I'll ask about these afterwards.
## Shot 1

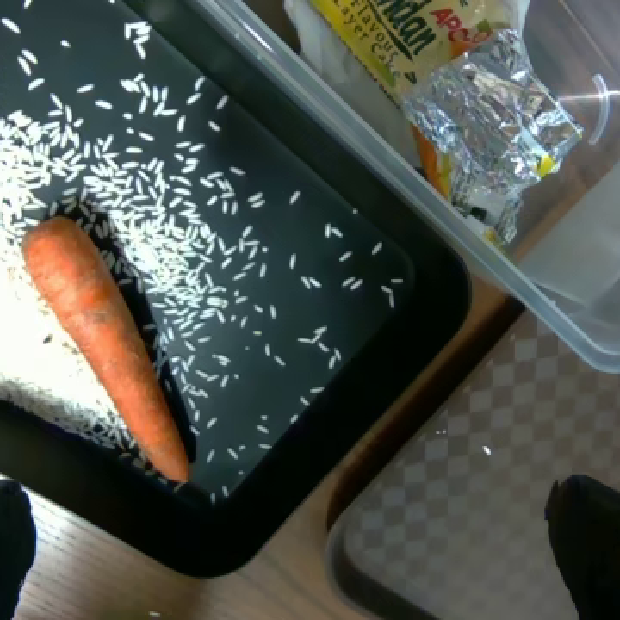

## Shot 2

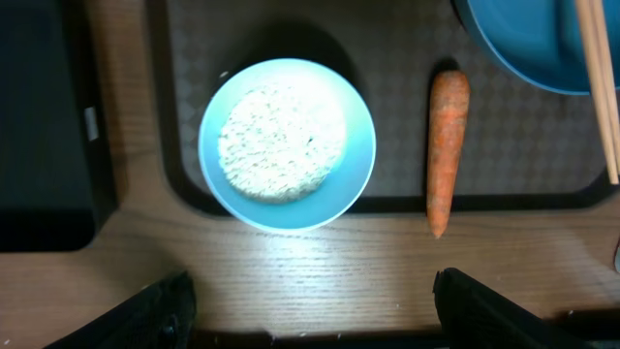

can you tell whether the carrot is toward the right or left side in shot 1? left
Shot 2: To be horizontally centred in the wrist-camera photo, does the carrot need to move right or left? left
